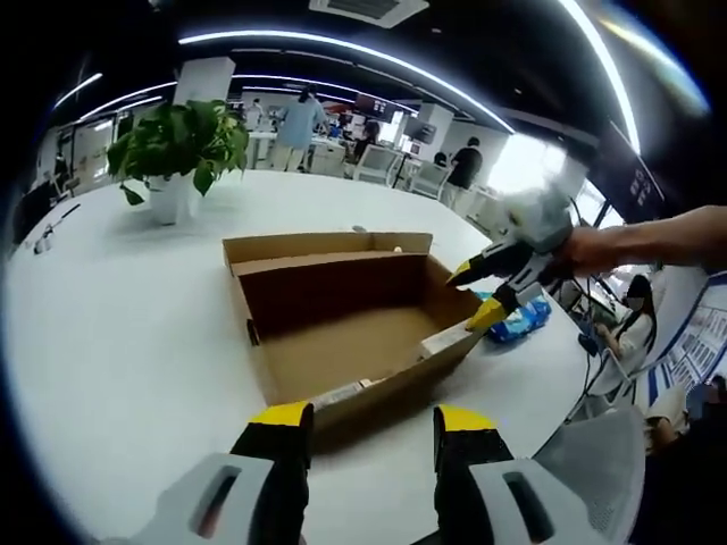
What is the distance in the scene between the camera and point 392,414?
0.791 ft

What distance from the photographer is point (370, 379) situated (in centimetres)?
26.9

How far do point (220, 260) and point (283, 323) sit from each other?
0.188m

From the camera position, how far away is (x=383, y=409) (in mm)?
244

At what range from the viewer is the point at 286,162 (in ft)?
7.560

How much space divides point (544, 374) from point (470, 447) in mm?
437

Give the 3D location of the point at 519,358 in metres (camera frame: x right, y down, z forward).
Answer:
(0.276, 0.118, 0.383)

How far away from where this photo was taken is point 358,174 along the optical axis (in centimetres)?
246.4

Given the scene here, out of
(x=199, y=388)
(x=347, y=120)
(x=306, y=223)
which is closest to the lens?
(x=199, y=388)

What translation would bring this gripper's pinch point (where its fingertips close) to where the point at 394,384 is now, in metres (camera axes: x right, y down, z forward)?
(0.022, 0.034, 0.093)

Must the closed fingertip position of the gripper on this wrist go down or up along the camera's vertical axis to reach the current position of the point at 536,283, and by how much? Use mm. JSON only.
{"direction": "up", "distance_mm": 65}

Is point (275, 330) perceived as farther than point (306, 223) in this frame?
No

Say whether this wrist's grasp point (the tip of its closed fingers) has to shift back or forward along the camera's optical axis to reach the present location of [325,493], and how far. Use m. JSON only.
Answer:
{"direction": "forward", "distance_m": 0.031}

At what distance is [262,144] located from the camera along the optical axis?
2476 millimetres

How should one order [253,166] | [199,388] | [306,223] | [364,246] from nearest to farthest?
[199,388], [364,246], [306,223], [253,166]

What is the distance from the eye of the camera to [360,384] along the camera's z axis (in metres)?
0.229

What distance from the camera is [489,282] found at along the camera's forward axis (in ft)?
1.957

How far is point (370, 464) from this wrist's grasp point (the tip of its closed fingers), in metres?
0.130

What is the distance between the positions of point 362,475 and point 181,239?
1.653ft

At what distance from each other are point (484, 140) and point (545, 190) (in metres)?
5.616

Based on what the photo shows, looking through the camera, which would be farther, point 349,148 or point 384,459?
point 349,148

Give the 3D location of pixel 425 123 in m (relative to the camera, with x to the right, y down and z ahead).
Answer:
(0.765, -2.576, 2.826)

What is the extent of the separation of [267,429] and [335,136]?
535.5cm

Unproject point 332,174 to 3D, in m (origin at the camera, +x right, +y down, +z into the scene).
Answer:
(-0.540, -1.572, 2.774)

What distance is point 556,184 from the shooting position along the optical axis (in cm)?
18.4

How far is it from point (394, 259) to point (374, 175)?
2.593m

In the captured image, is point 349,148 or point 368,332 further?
point 349,148
